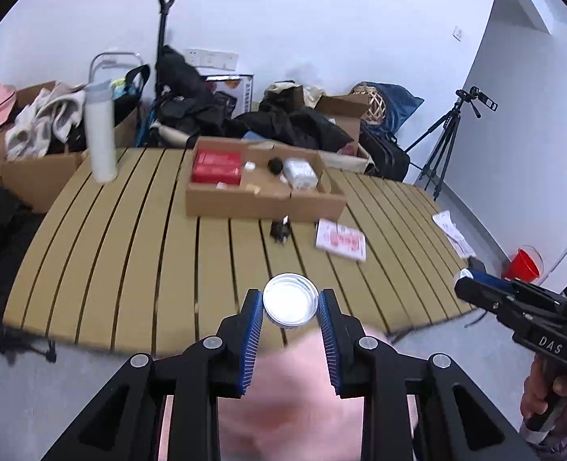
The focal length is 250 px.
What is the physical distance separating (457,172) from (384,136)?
1.789 metres

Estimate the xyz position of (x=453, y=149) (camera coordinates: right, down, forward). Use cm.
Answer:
(187.7, -90.1, 215.4)

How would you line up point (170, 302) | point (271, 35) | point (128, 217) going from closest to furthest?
point (170, 302) < point (128, 217) < point (271, 35)

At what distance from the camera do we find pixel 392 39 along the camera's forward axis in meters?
0.876

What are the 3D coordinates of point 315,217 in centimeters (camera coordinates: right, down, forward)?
(6.5, -2.6, 49.8)

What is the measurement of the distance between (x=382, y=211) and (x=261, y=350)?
1.627ft

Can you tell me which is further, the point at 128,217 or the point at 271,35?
the point at 271,35

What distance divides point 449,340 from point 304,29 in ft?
5.392

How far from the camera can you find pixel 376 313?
379mm

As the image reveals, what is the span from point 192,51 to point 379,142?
887 millimetres

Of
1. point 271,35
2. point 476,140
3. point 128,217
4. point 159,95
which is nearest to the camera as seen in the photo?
point 128,217

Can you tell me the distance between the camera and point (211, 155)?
534 mm

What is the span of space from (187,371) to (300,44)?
3.940ft

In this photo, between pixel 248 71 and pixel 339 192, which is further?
pixel 248 71

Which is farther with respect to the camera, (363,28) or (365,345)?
(363,28)

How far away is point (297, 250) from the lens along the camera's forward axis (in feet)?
1.460

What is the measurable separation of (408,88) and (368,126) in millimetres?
407

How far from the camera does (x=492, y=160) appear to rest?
1.714 meters

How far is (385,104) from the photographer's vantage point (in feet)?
3.269

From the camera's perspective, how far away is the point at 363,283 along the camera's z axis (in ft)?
1.383

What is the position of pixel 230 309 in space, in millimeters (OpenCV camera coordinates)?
(-74, 109, 325)

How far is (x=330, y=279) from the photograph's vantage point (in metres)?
0.410

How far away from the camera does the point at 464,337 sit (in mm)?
988
